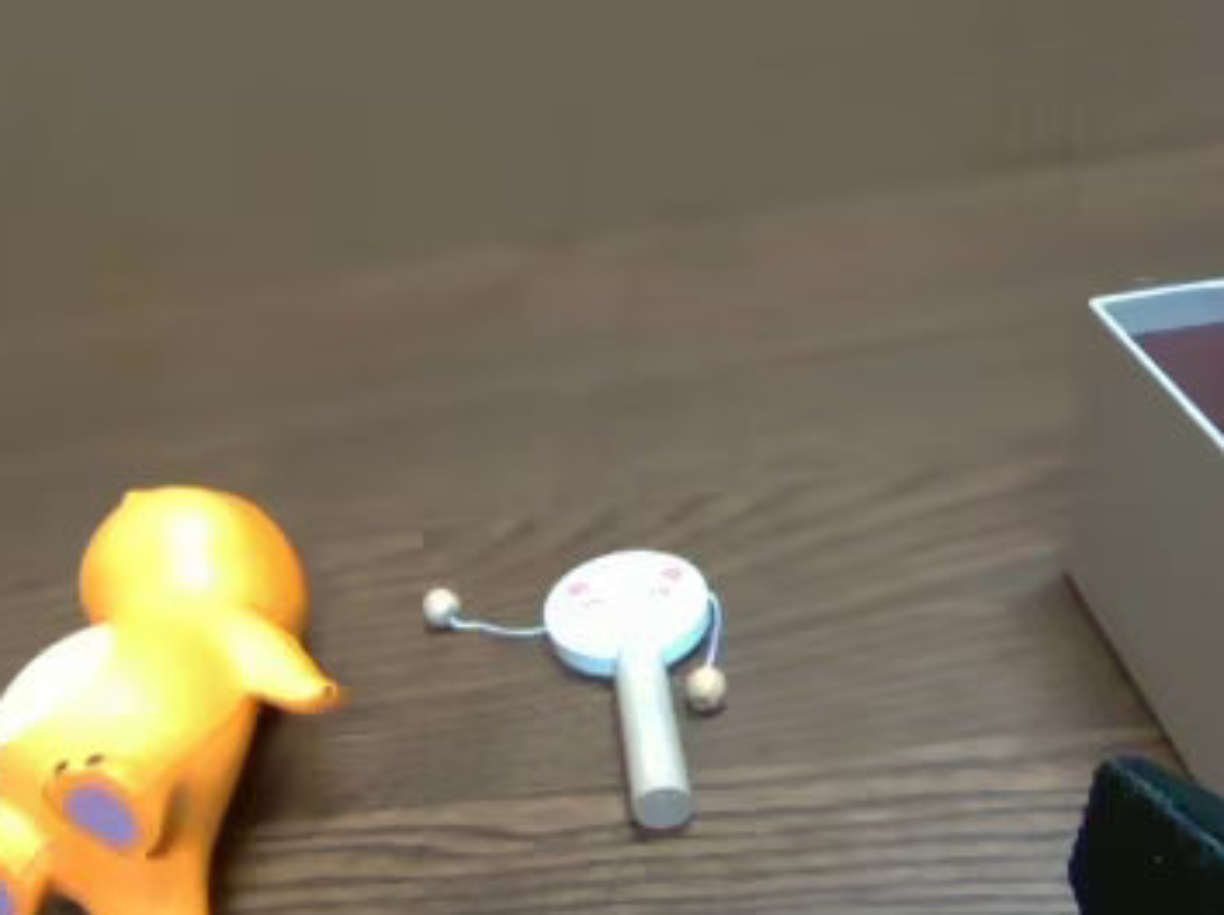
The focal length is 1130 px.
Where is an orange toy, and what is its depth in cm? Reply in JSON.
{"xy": [123, 722], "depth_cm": 24.7}
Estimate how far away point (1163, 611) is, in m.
0.27
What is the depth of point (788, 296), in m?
0.51
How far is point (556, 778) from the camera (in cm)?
30.1
